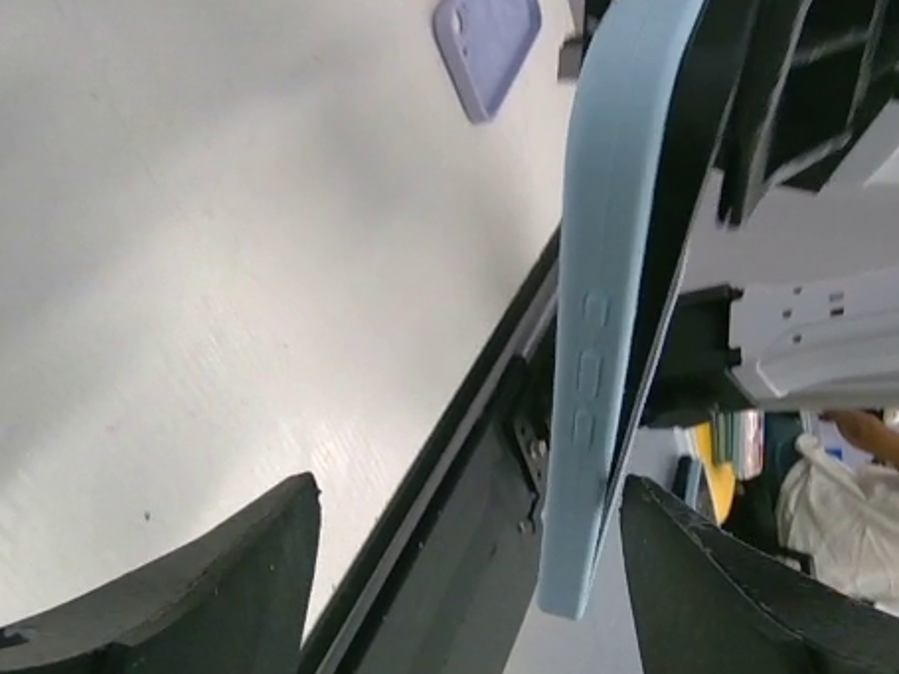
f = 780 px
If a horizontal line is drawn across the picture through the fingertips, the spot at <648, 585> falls below it.
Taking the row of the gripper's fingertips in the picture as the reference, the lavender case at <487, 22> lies above it.
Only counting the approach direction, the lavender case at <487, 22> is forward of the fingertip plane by 429 mm.
